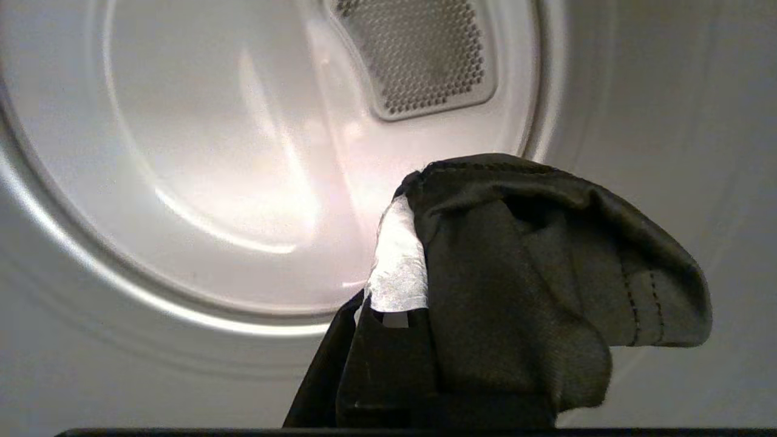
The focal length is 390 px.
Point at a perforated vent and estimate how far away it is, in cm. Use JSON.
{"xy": [419, 54], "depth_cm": 50.3}
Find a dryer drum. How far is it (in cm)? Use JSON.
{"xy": [200, 182], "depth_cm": 52.7}
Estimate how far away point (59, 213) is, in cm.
46.5
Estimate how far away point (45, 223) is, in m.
0.455
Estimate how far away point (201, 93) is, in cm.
49.3
